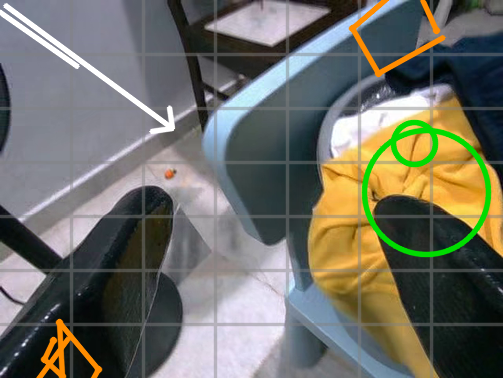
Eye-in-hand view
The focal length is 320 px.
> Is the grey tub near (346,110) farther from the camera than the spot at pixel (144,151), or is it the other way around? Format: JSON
{"answer": "spot at pixel (144,151)"}
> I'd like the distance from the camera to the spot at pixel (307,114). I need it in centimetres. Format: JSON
{"answer_cm": 33.6}
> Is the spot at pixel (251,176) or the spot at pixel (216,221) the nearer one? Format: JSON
{"answer": "spot at pixel (251,176)"}
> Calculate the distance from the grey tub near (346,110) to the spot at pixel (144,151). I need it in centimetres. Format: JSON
{"answer_cm": 101.0}
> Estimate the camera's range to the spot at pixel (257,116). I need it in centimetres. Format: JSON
{"answer_cm": 28.5}
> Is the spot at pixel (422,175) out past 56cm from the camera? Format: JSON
{"answer": false}
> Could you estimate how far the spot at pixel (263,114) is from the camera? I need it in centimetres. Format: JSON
{"answer_cm": 29.0}
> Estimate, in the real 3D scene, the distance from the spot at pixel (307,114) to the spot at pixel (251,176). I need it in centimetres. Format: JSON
{"answer_cm": 9.4}
